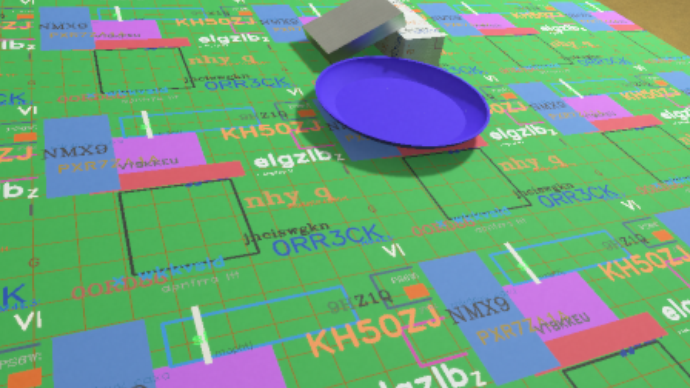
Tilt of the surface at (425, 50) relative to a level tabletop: 90°
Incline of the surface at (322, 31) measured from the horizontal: 28°
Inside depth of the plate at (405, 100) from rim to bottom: 0.011m
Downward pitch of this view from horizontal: 37°
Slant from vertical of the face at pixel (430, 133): 90°
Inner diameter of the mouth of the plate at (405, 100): 0.127m
